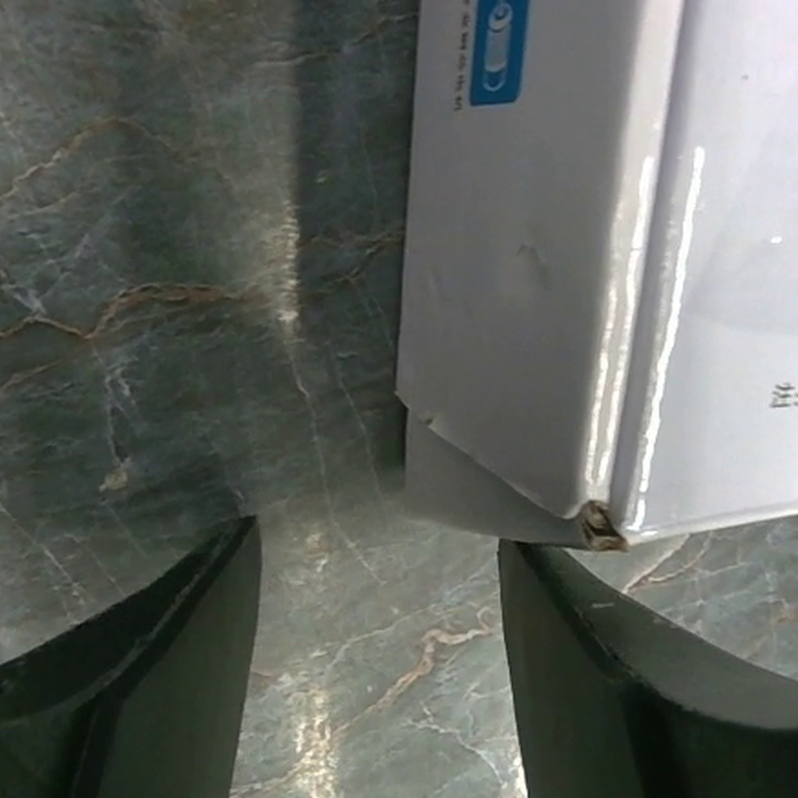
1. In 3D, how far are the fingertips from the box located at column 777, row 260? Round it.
3 inches.
